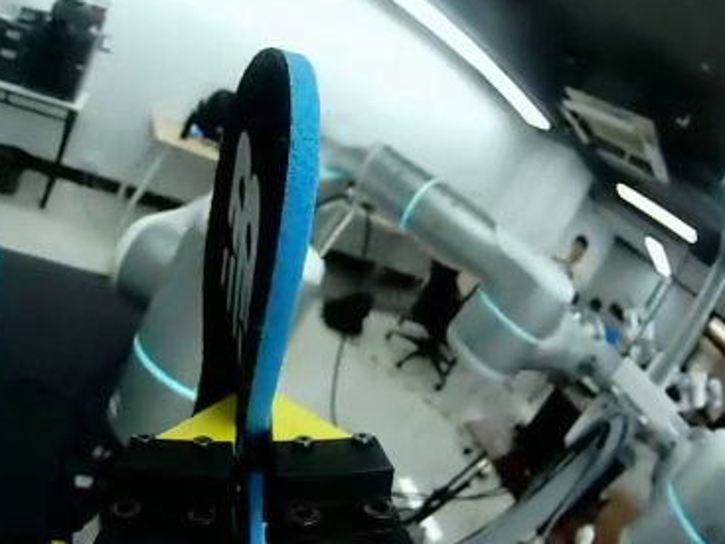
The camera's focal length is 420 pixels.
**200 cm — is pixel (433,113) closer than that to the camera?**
No

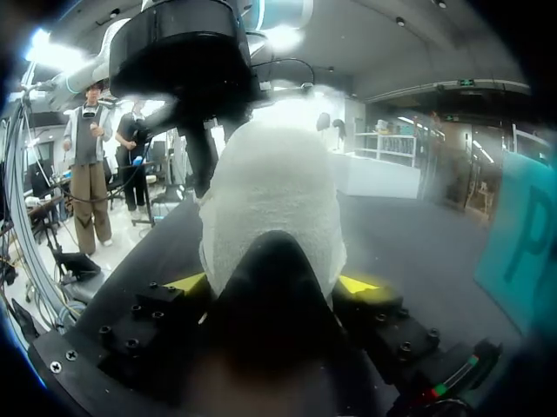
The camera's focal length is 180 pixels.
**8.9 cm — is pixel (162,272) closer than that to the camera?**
No

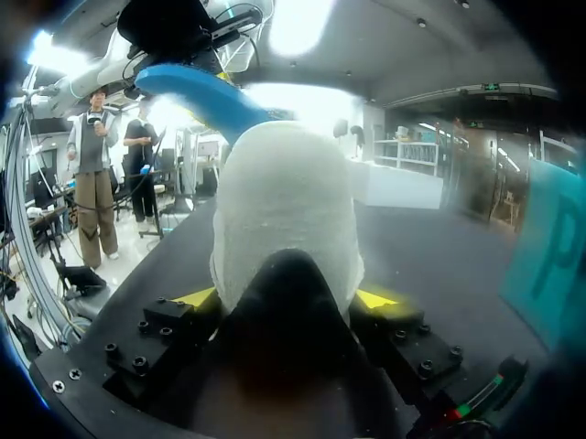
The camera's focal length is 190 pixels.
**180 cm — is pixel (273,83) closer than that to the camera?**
No

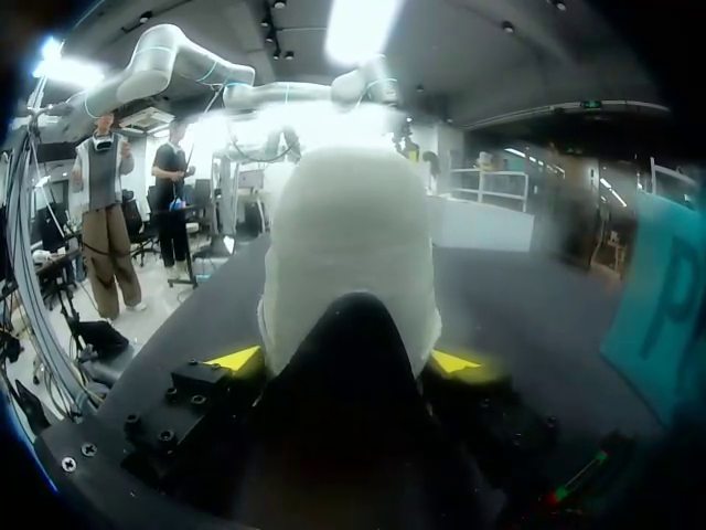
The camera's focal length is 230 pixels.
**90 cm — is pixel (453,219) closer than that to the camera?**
Yes

